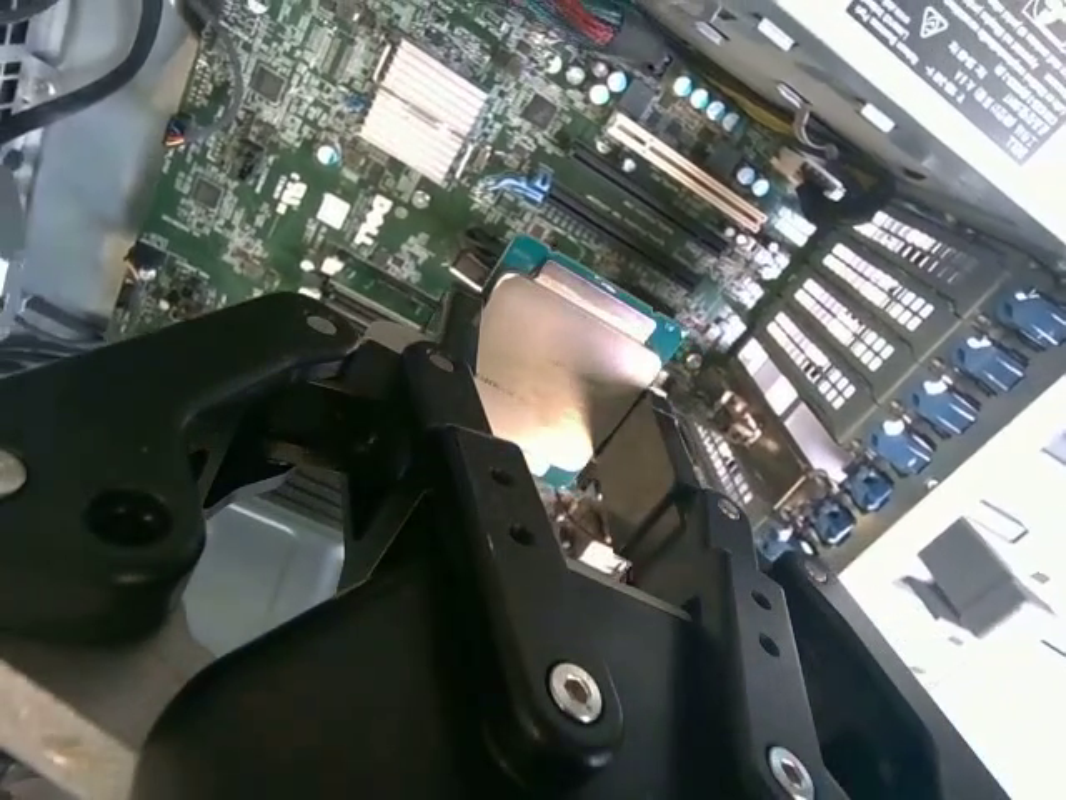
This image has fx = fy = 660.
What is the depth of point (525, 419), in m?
0.146
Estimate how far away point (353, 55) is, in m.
0.279
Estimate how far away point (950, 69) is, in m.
0.154
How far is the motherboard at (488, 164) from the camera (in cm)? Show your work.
Actual span ≈ 28.3 cm
Opposite edges: (163, 166), (776, 164)
Span in the image = sqrt((776 - 163)^2 + (166 - 164)^2) = 613 px
Distance = focal length * actual span / span in the image = 660 * 28.3 / 613 = 30.5 cm
